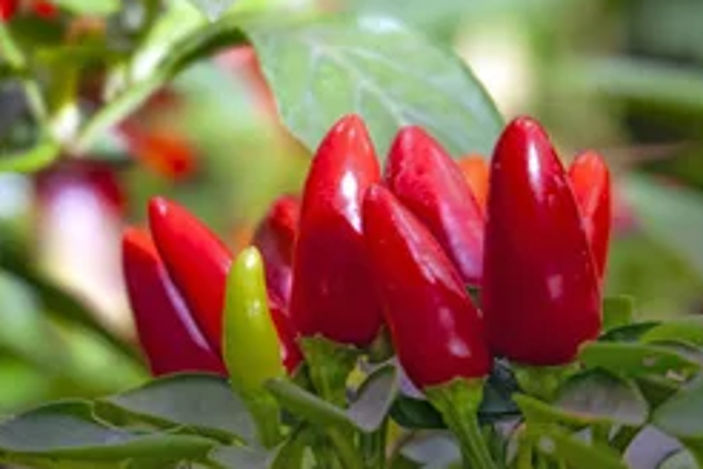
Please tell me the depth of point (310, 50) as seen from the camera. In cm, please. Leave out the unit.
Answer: 44.7
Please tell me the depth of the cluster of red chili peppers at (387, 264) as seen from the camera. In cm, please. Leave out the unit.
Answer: 36.9
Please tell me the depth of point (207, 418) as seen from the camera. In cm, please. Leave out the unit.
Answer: 37.5
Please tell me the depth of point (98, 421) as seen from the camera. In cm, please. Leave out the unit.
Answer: 38.2
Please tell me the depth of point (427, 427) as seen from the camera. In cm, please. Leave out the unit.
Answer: 38.3
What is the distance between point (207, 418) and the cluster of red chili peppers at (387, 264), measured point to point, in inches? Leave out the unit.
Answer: 1.2
